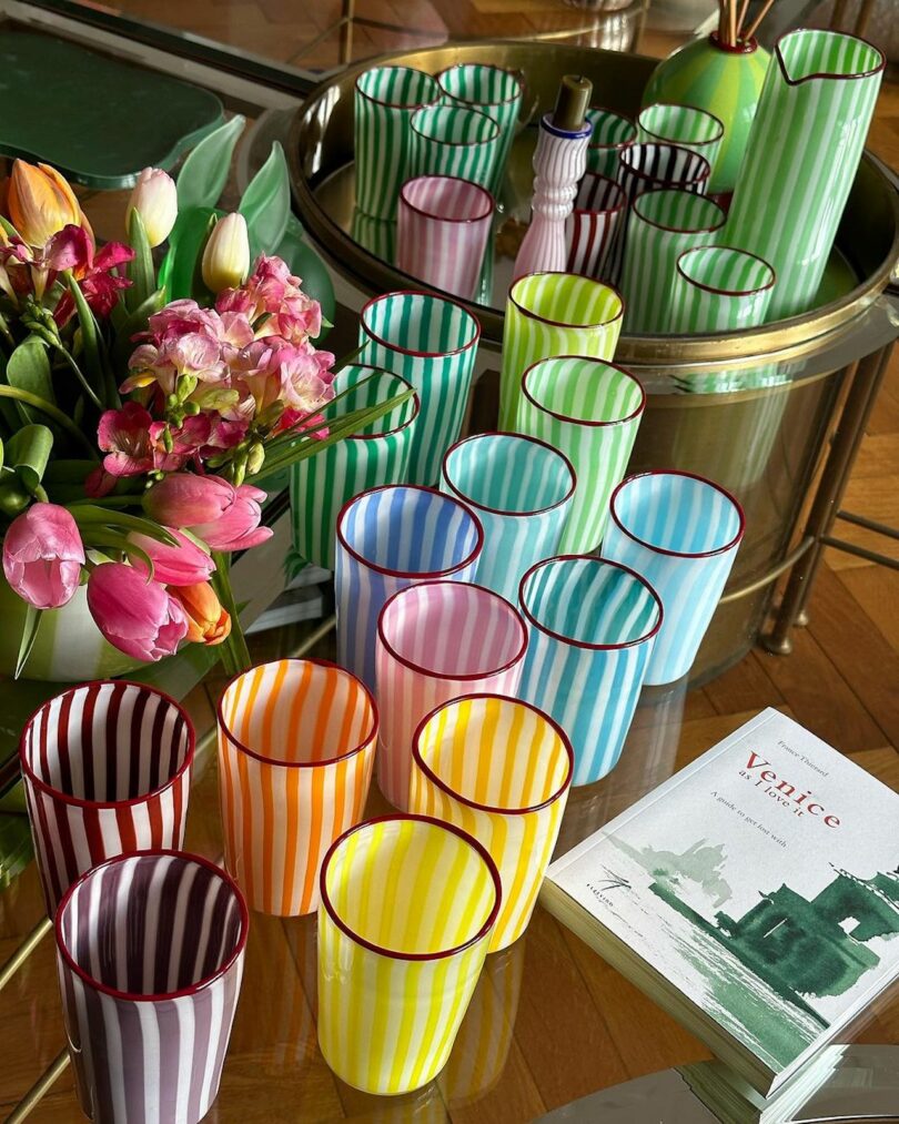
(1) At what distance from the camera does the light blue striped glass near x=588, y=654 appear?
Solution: 1009 mm
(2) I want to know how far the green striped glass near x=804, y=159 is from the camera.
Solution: 1285 mm
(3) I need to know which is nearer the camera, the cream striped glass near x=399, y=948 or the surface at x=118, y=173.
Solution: the cream striped glass near x=399, y=948
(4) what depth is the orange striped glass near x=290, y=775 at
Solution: 914 mm
